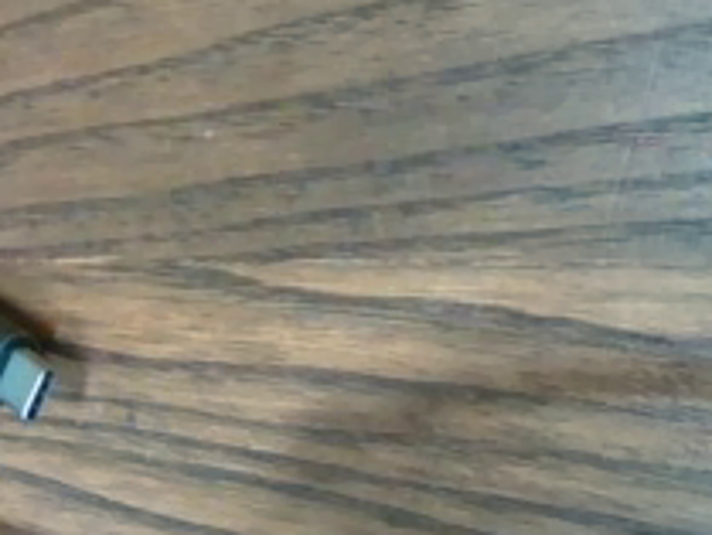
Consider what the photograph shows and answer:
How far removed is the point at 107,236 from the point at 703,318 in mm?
82

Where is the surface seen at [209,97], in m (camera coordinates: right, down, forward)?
(-0.017, -0.020, 0.135)

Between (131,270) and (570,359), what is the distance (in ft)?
0.210

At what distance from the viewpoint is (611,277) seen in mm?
108

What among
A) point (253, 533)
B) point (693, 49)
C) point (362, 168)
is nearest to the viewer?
point (693, 49)

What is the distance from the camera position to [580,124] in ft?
0.350

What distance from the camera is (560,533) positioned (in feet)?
0.383

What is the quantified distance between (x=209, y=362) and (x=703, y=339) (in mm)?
66

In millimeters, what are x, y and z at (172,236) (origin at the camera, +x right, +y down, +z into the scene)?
(-23, -4, 144)

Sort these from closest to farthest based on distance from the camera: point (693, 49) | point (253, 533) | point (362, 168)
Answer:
point (693, 49)
point (362, 168)
point (253, 533)

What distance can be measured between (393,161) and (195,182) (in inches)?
1.17

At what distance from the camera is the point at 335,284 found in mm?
129

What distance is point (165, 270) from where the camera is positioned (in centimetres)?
14.6

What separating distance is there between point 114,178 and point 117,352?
0.078ft

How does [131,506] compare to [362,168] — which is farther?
[131,506]

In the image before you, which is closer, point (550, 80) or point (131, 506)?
point (550, 80)

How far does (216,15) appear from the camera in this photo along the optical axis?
0.132 metres

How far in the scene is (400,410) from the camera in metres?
0.127

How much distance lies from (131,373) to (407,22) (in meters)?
0.065

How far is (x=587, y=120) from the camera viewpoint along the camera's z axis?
0.106m

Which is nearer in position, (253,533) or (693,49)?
(693,49)

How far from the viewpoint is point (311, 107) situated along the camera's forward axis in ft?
0.415

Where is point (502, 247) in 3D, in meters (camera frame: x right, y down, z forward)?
(0.016, -0.002, 0.115)
